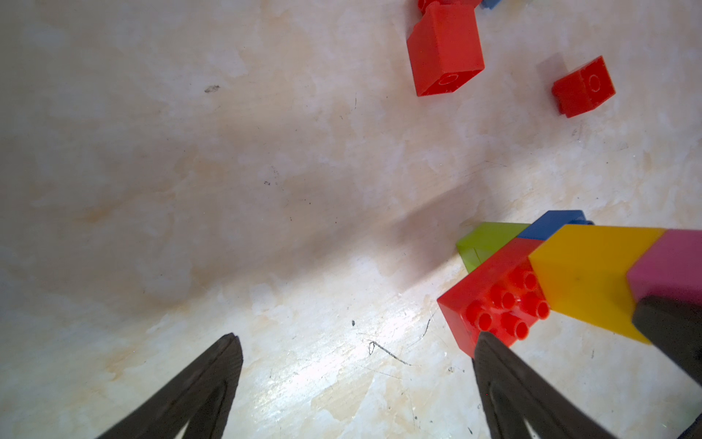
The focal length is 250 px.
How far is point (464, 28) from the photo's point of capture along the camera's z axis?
0.504 feet

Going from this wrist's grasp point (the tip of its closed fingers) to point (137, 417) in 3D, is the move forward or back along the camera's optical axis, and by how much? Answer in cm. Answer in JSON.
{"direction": "back", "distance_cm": 3.7}

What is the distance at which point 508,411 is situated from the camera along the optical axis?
0.080 m

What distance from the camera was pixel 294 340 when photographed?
15.1 centimetres

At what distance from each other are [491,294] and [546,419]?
0.213ft

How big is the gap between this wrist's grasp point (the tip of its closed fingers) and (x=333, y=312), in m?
0.065

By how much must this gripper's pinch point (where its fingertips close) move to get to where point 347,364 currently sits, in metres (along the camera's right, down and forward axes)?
(-0.004, 0.044, 0.065)

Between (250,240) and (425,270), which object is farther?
(425,270)

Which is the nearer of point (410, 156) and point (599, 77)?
point (410, 156)

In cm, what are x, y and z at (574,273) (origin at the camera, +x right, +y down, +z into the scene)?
(9.8, 2.6, 10.9)

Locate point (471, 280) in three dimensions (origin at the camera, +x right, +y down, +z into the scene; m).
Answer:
(0.063, 0.035, 0.132)

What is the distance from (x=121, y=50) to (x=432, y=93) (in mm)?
187

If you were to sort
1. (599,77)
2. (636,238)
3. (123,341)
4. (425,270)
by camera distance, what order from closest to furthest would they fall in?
1. (636,238)
2. (123,341)
3. (425,270)
4. (599,77)

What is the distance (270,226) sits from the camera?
0.488ft

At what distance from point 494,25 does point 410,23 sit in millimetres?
77

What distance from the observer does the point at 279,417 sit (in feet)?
0.485

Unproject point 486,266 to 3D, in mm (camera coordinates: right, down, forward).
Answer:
(74, 30, 137)

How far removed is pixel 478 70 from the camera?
15.6 centimetres

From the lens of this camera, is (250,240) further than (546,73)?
No

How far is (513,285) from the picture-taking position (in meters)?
0.125

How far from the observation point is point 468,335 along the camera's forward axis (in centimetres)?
12.0

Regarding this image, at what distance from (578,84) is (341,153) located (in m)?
0.198

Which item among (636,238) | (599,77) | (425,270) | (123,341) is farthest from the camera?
(599,77)

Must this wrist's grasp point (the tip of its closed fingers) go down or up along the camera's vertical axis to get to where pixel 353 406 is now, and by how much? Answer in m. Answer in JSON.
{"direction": "down", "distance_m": 0.070}

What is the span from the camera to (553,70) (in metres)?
0.215

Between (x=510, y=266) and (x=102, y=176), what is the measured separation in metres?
0.216

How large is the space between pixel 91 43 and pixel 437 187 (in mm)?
214
